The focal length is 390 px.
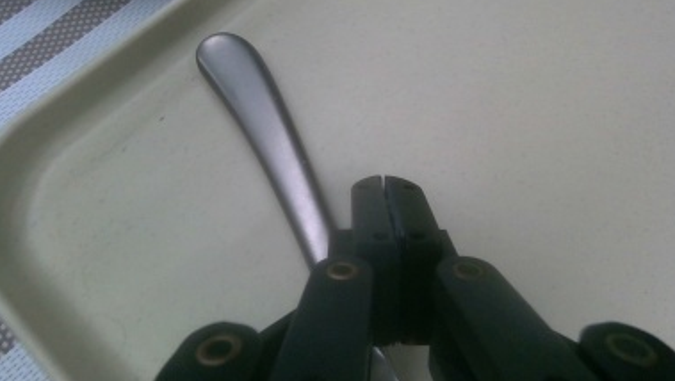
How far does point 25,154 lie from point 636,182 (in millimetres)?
187

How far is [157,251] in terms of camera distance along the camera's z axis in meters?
0.11

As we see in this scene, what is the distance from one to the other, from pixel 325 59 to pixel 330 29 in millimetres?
12

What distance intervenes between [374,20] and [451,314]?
10.6 centimetres

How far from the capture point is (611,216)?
0.396ft

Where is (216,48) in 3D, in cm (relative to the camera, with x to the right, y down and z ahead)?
(-3.9, -4.6, 12.4)

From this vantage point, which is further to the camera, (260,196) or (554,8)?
(554,8)

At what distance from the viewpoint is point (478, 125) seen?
0.412 ft

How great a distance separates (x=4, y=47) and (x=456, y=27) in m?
0.15

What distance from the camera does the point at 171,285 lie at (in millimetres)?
108

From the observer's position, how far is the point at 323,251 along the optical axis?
9.6cm

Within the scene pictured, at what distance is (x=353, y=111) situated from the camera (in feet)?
0.41

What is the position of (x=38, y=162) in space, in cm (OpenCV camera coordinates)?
(-8.6, -0.8, 11.1)

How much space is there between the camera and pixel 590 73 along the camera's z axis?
134 millimetres

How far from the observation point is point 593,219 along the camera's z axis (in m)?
0.12

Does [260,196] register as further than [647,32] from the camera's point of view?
No

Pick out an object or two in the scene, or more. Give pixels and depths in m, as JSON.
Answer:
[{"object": "slim steel utensil handle", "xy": [266, 139], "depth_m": 0.117}]
